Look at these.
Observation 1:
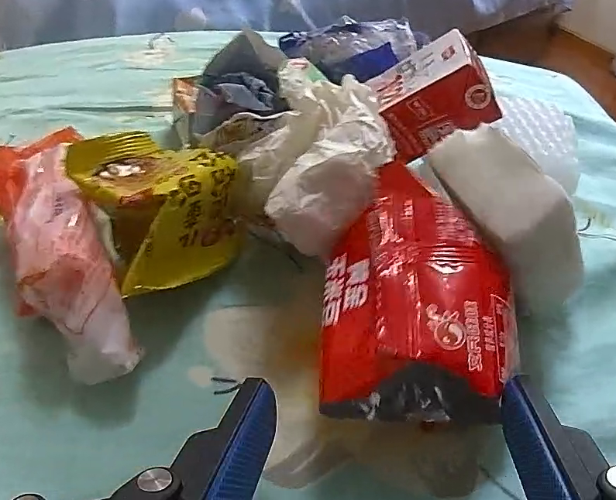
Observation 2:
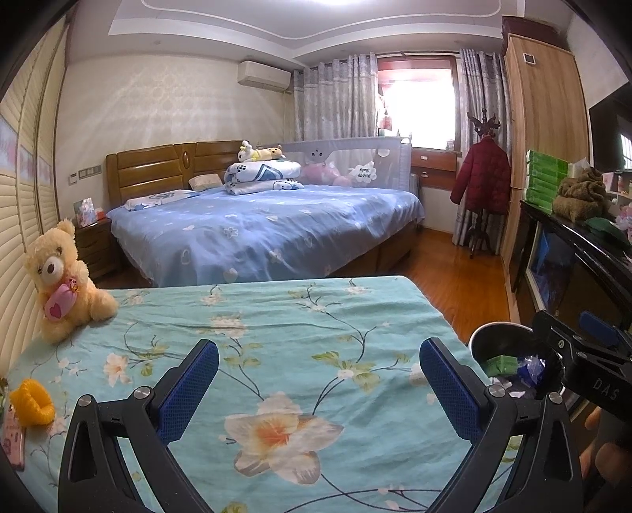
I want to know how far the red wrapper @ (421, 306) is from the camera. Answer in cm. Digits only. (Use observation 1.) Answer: 12.3
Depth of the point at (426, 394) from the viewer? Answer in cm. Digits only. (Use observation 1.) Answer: 11.7
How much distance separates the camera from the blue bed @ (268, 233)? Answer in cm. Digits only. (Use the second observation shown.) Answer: 66.7
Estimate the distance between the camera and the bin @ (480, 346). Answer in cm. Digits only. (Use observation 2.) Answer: 35.1
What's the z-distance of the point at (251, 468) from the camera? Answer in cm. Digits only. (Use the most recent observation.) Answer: 15.7
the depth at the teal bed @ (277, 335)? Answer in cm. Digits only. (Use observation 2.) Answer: 33.1
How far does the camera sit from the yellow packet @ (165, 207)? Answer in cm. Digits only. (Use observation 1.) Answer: 15.3
